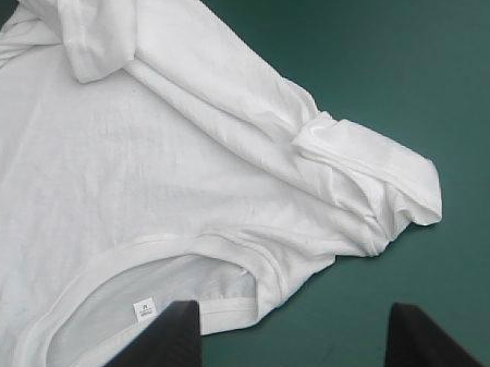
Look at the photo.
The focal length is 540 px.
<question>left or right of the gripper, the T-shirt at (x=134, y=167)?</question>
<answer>Left</answer>
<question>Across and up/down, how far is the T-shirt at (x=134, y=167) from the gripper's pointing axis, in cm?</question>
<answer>Left by 13.9 centimetres, down by 7.1 centimetres</answer>
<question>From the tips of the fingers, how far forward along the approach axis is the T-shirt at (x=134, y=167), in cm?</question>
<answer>Approx. 35.8 centimetres</answer>
